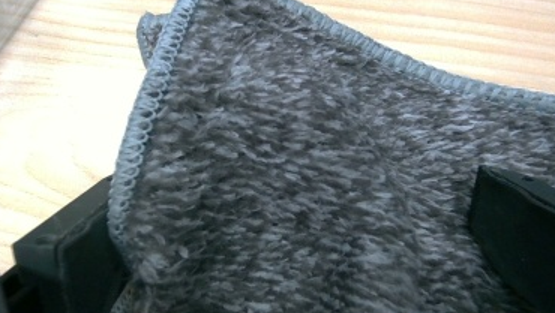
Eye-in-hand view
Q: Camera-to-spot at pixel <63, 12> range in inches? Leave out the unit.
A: 5.5
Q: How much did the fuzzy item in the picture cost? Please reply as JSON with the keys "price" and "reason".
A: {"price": null, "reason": "The photo doesn't show what it cost, so I can't tell."}
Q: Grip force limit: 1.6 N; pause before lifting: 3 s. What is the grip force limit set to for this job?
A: The grip force limit is set to 1.6 N.
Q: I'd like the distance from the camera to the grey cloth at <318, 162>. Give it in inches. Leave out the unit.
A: 2.9
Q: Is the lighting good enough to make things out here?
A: Yes, the scene is bright enough to see clearly, with the upper left looking especially bright.
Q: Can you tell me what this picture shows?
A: It shows a close-up of a fluffy grey cloth with a stitched edge over a light wooden surface, with dark gripper fingers at the left and right.
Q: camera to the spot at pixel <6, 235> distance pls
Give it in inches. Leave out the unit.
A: 3.7
